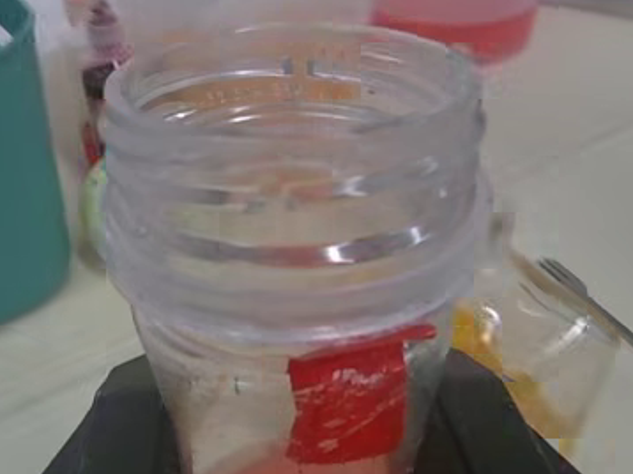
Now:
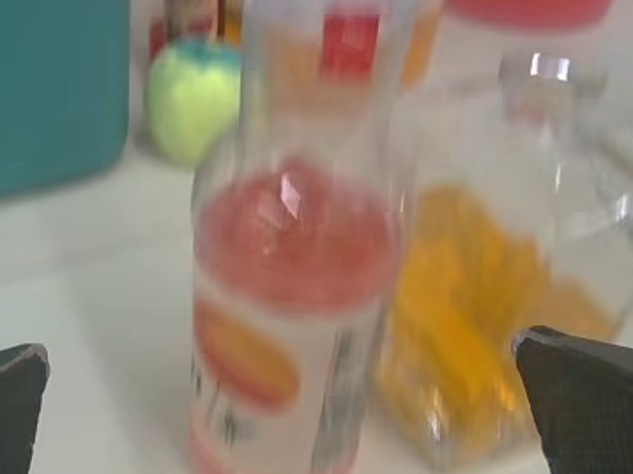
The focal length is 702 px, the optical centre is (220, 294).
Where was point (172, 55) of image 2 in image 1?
[102, 176]
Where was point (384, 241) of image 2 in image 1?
hidden
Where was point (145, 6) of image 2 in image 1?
[71, 106]
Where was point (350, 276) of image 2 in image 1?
out of view
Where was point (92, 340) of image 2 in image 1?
out of view
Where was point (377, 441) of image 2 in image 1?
out of view
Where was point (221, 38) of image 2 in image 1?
hidden
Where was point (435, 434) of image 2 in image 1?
out of view
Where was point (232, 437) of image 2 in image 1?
out of view
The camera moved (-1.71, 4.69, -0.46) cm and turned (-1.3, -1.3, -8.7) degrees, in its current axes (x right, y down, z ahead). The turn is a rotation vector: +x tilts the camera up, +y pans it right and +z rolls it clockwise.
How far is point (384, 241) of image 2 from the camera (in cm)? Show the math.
Same point in image 1: hidden, so can't triangulate
Depth by eye ≈ 17.3 cm
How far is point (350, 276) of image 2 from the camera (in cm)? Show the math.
Same point in image 1: out of view, so can't triangulate
Depth by eye ≈ 17.3 cm
